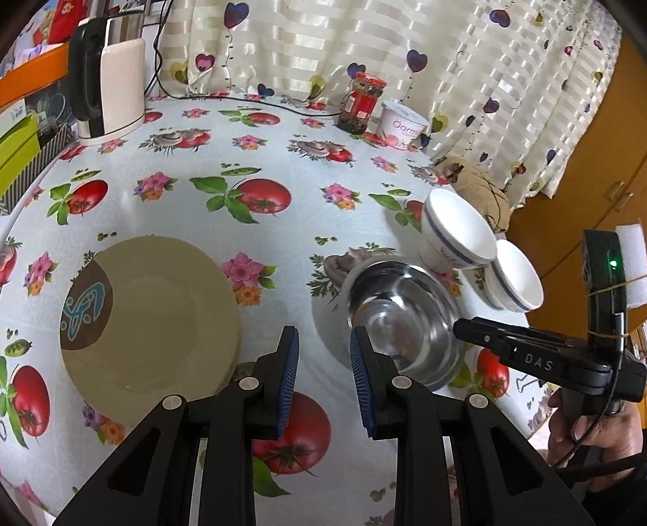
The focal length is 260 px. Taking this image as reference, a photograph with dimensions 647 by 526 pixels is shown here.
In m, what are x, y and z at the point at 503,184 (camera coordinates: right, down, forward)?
(0.709, -0.312, 0.794)

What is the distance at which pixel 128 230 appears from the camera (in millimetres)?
210

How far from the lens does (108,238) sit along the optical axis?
0.644 feet

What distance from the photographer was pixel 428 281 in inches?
9.42

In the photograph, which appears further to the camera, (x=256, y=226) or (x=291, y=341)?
(x=256, y=226)

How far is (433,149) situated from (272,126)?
1.709ft

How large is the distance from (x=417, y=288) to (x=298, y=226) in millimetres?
142

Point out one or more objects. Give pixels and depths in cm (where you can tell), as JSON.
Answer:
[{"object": "wooden cabinet", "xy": [595, 156]}, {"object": "white kettle", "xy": [111, 81]}, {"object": "red-lidded jar", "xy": [361, 102], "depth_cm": 43.8}, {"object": "steel bowl", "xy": [403, 323], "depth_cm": 24.2}, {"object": "yogurt tub", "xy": [401, 125], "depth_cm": 47.2}]

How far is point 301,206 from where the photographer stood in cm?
30.2

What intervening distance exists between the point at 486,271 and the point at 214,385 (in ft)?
1.101

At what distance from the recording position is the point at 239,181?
0.981 ft

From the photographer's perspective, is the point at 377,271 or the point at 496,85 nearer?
the point at 377,271

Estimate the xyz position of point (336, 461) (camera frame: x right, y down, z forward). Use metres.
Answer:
(0.010, 0.148, 0.150)

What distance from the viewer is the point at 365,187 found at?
37.0cm

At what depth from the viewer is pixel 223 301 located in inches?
6.81

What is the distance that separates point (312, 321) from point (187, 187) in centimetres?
21.4

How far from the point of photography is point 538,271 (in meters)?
0.760

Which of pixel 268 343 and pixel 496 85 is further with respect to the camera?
pixel 496 85
